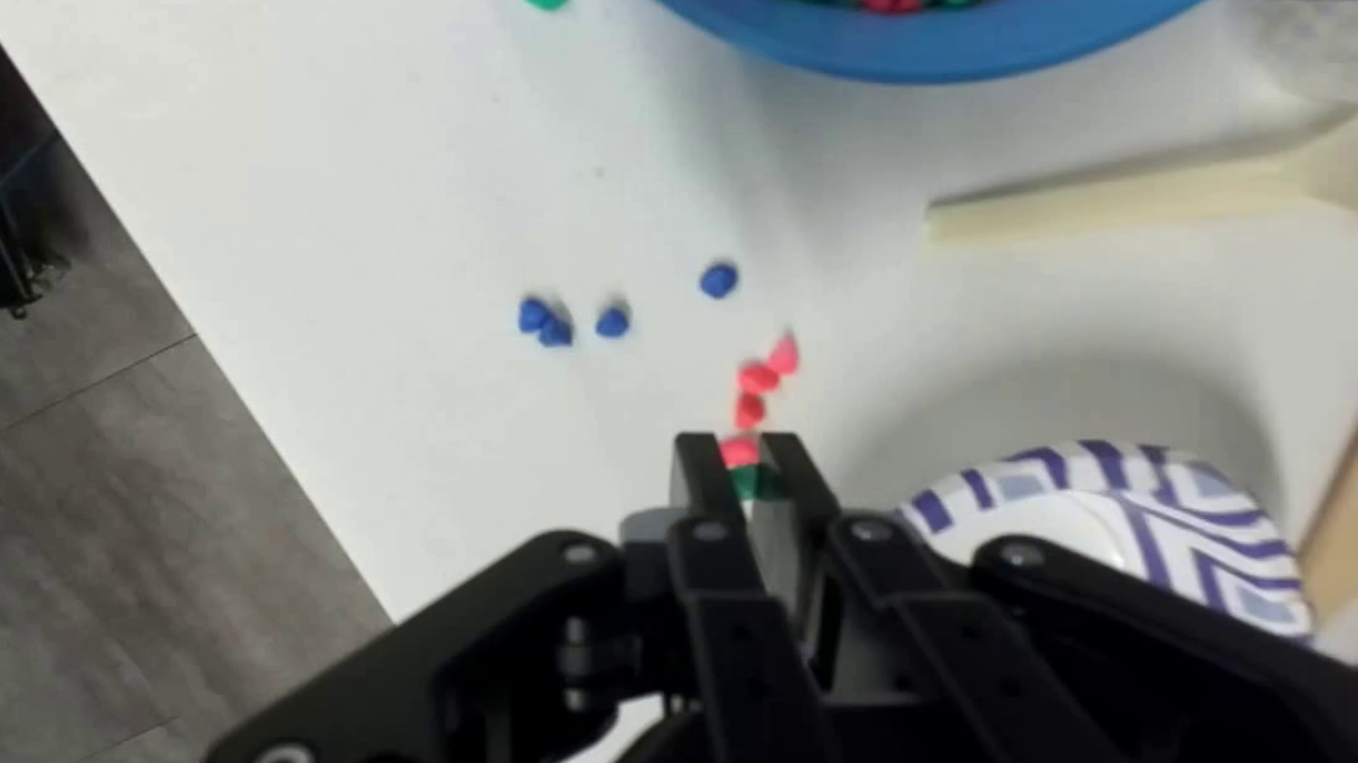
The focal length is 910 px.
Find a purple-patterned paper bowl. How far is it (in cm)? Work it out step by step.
Pixel: (1197, 534)
Opposite edges: (944, 477), (1293, 557)
Apparent size = sqrt((1293 - 944)**2 + (557 - 477)**2) = 358 px
True size ~ 8.9 cm
Depth = focal length * true size / apparent size = 910 * 8.9 / 358 = 22.6 cm
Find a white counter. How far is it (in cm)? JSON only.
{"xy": [367, 237], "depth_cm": 21.7}
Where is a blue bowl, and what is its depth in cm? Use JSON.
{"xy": [923, 60], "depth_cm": 15.1}
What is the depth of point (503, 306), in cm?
22.7
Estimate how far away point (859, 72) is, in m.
0.148
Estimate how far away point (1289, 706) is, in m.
0.094
